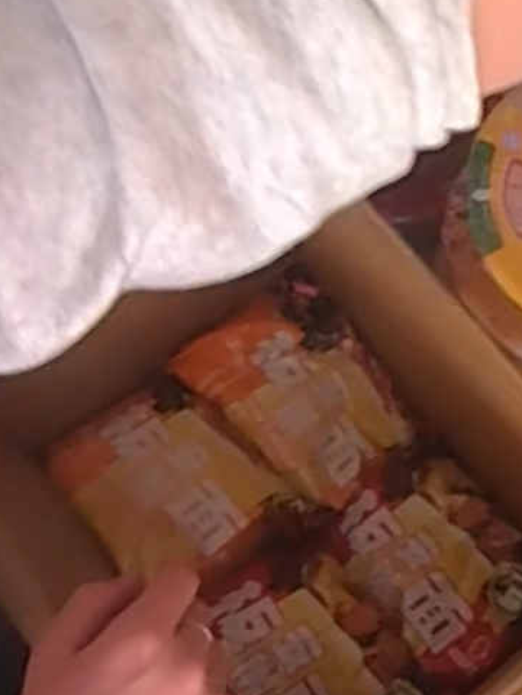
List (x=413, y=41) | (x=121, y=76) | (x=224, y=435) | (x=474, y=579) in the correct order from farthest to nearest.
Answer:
(x=224, y=435) → (x=474, y=579) → (x=413, y=41) → (x=121, y=76)

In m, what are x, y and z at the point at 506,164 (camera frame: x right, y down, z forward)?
(0.120, -0.090, 0.493)

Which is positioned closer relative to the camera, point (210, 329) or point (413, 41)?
point (413, 41)

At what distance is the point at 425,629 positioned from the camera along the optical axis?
59.0 centimetres

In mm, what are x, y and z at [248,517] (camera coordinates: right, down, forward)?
(-8, 105, 619)

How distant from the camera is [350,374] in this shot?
679 mm

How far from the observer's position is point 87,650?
1.356ft

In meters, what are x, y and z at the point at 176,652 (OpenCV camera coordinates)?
(-0.034, 0.124, 0.406)

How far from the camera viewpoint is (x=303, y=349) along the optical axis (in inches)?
26.62

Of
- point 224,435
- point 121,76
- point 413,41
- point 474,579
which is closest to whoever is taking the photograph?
point 121,76

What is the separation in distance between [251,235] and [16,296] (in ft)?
0.198

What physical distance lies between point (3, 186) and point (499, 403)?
13.25 inches

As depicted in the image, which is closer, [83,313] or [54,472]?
[83,313]

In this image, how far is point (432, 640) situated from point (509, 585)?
58 millimetres

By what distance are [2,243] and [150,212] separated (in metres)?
0.029

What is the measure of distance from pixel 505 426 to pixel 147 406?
26.5 centimetres

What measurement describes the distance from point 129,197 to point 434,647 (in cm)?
45.3

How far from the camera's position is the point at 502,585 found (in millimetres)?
575

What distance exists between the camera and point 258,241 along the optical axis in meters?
0.250

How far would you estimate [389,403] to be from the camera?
2.193 ft

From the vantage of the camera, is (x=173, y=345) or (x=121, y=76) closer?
(x=121, y=76)

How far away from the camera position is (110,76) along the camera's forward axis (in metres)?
0.196

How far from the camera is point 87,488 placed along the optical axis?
25.49 inches
